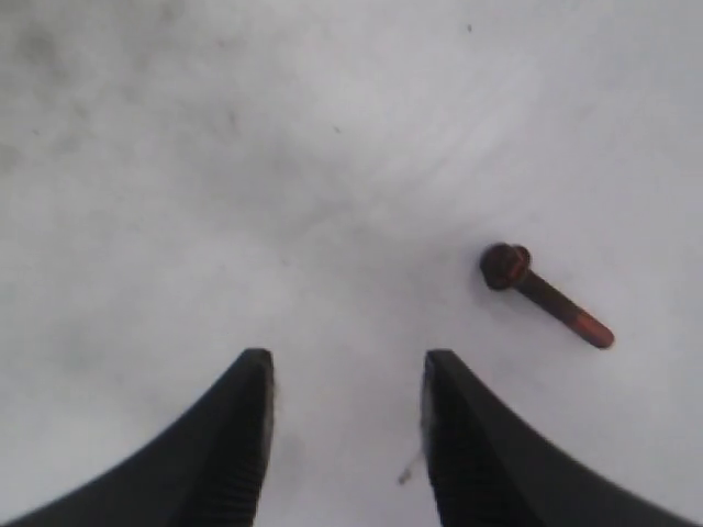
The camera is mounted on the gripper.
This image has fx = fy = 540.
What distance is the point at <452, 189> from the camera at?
approximately 213 mm

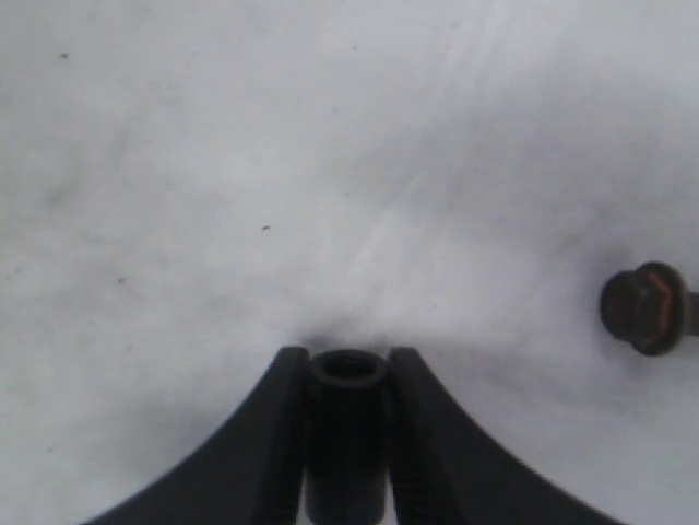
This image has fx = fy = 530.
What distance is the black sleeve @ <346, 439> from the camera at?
approximately 103 mm

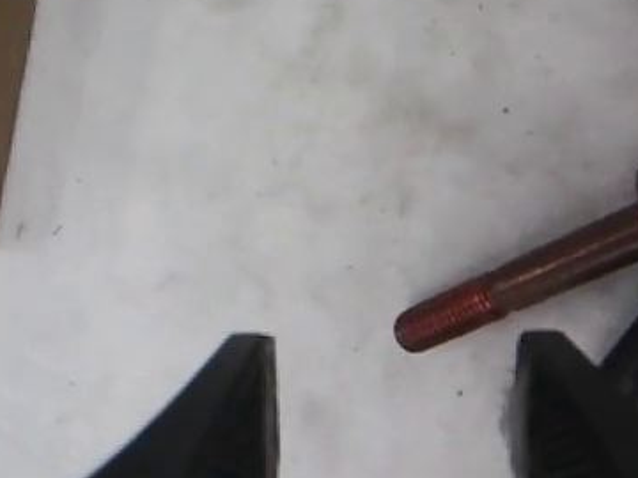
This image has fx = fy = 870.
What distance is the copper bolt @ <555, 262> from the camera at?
approximately 164 mm

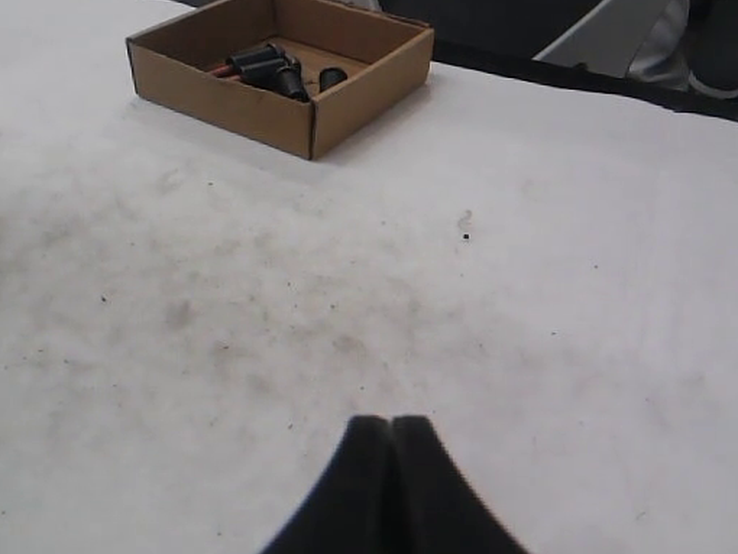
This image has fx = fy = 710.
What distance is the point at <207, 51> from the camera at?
approximately 535 mm

